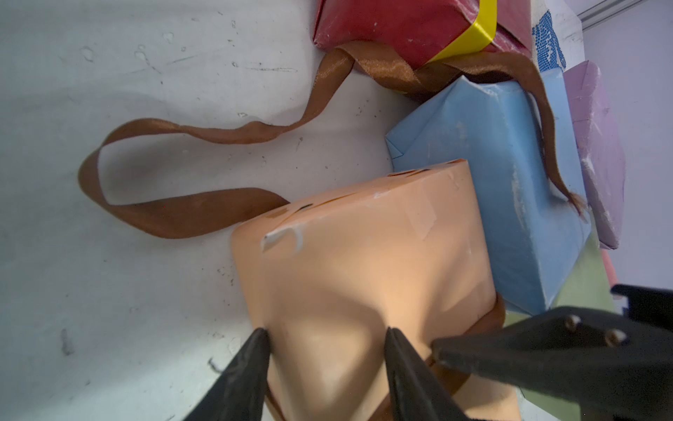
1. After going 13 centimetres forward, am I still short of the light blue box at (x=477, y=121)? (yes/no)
no
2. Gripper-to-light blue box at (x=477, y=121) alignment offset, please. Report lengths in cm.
right: 8 centimetres, up: 7 centimetres
